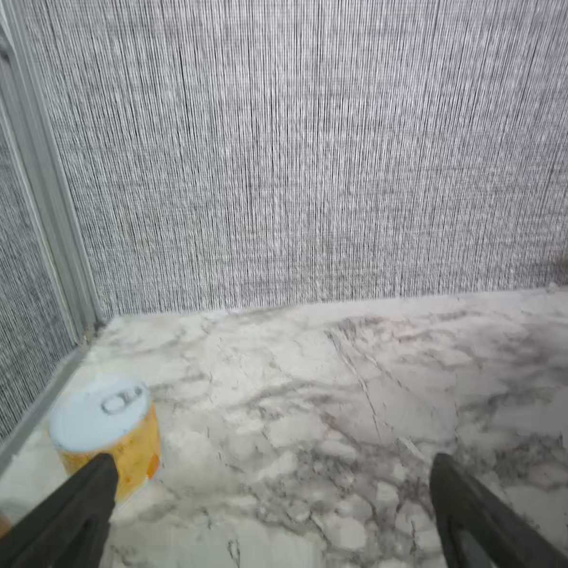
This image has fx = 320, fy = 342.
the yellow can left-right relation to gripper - left
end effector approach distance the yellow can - 10 cm
